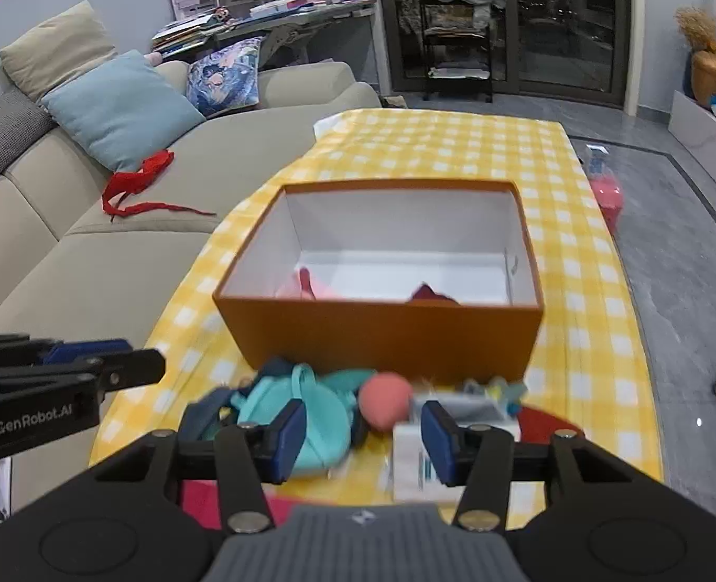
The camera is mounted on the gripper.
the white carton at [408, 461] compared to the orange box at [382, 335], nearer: white carton
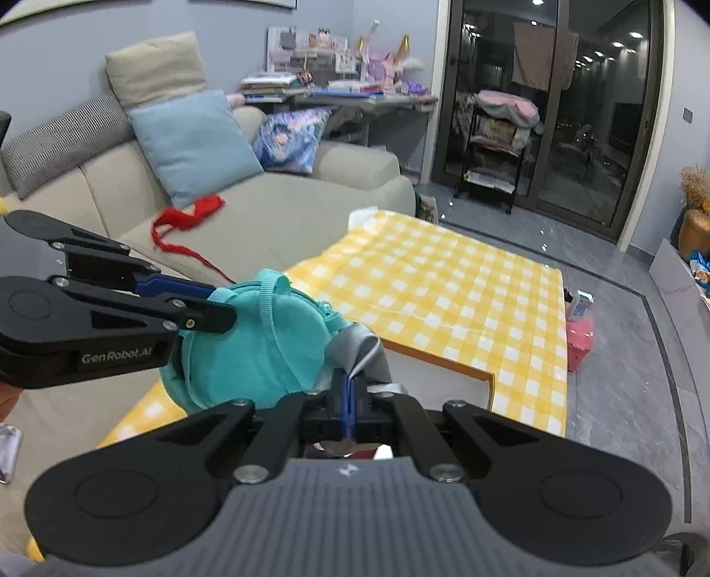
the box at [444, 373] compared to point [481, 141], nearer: box at [444, 373]
